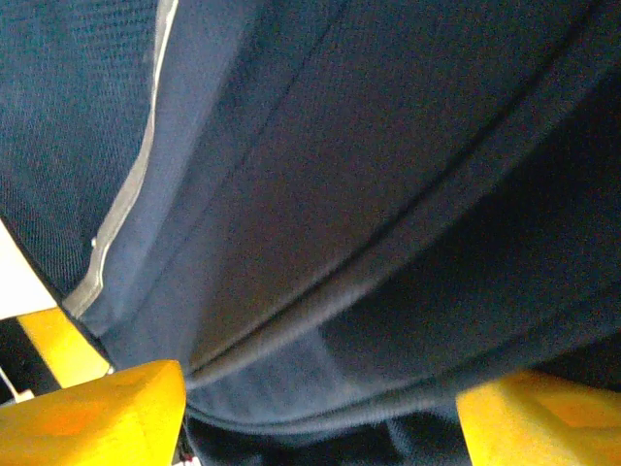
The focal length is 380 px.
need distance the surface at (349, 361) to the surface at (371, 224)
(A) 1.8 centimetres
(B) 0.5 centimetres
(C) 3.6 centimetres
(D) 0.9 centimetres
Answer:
C
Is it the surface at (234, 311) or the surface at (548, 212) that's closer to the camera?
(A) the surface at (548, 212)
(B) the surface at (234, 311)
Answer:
A
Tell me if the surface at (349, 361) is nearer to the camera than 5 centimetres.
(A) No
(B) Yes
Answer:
A
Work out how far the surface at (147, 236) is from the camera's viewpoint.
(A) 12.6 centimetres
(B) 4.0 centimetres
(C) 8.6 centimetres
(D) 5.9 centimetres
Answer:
A
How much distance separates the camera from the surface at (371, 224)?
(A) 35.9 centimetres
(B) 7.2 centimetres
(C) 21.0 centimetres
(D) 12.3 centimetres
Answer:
B
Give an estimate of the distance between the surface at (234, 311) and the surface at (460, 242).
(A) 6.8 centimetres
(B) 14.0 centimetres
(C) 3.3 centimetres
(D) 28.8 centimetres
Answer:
A
